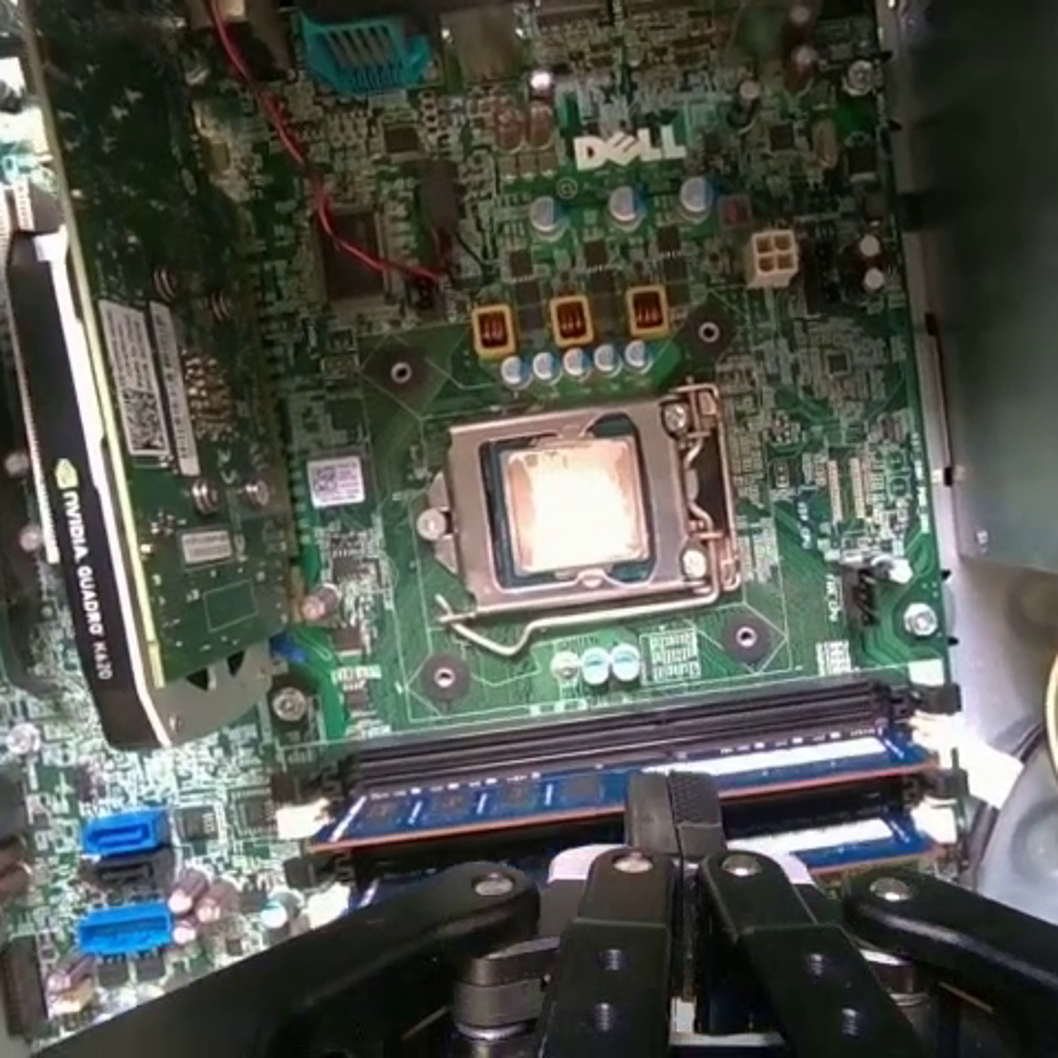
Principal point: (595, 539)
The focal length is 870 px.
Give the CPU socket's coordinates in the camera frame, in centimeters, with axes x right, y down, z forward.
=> -0.3, -0.6, 20.9
